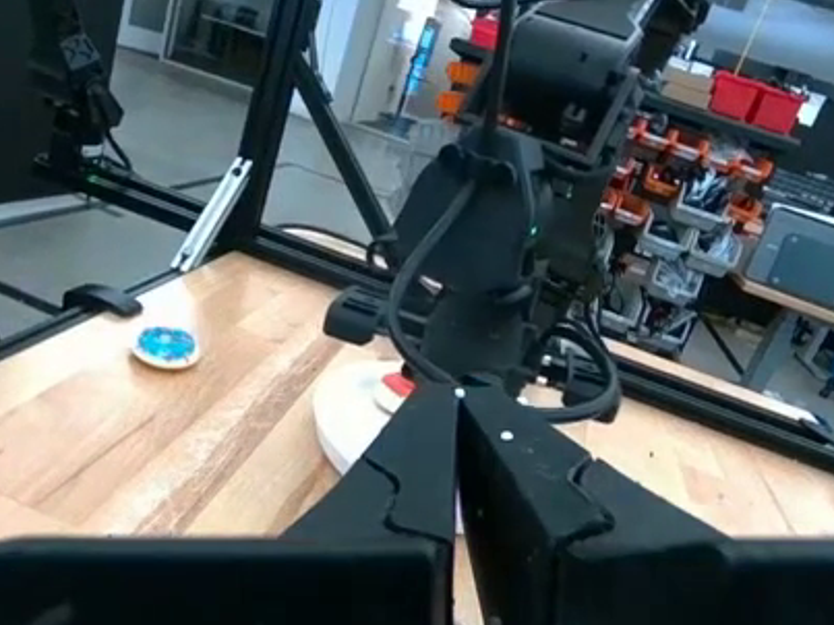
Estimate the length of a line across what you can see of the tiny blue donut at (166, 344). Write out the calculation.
Physical size ≈ 4.0 cm
Edge pixels: (139, 344), (195, 344)
Size in pixels = 195 - 139 = 56 px
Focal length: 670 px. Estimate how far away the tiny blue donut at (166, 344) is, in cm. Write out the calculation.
Distance from the camera = focal length × physical size / size in pixels = 670 × 4.0 / 56 = 47.9 cm
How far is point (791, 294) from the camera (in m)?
2.061
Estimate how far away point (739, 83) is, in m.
2.036
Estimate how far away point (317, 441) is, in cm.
46.8
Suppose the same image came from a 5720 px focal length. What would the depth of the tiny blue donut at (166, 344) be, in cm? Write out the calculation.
Distance from the camera = focal length × physical size / size in pixels = 5720 × 4.0 / 56 = 408.6 cm
